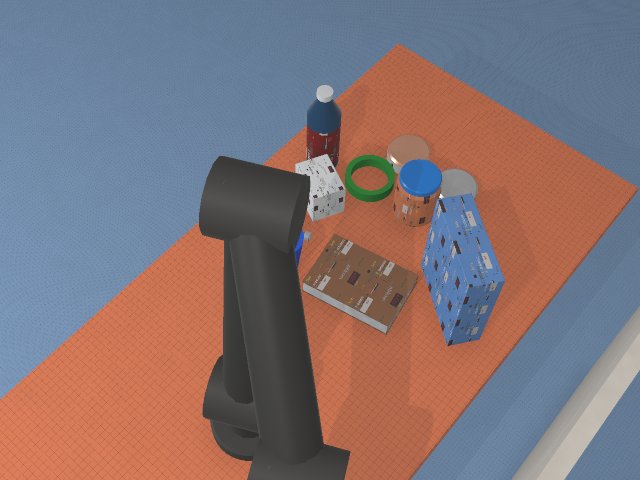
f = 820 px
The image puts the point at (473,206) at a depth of 1.34 m.
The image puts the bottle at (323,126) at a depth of 1.52 m.
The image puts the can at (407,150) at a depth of 1.63 m.
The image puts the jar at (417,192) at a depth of 1.48 m.
